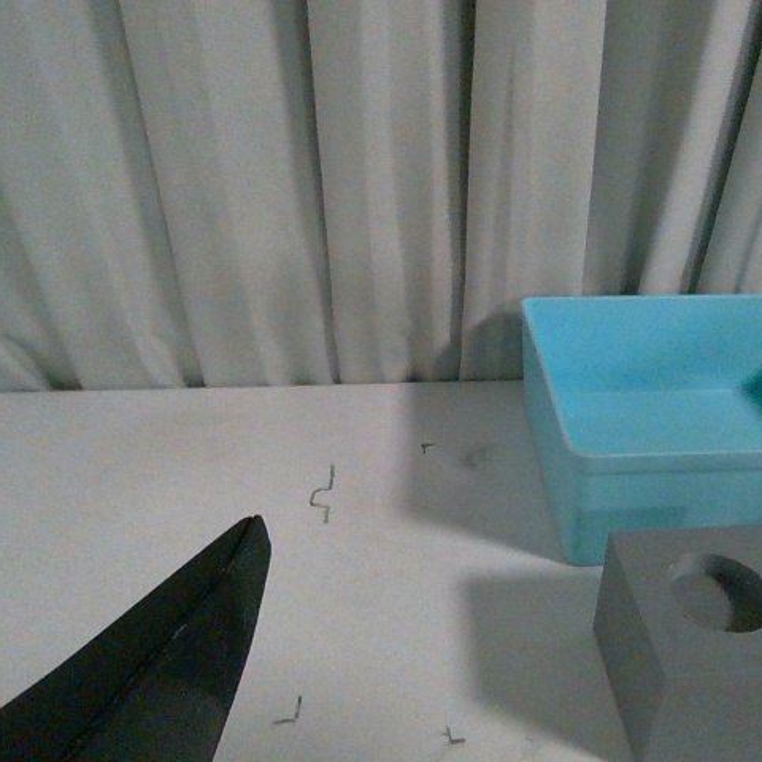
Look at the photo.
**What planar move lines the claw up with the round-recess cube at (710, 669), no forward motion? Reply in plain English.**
Needs 4.0 in to the right and 6.7 in down to point at the round-recess cube at (710, 669).

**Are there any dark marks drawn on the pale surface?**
Yes, a few small ones.

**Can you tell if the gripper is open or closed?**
Not clearly; only one dark finger-like part is visible.

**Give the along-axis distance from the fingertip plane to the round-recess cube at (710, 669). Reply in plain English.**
Looks like 3.9 in.

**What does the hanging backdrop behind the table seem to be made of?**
It seems to be made of fabric, like a curtain.

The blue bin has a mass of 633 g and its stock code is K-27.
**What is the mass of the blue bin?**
The blue bin has a mass of 633 g.

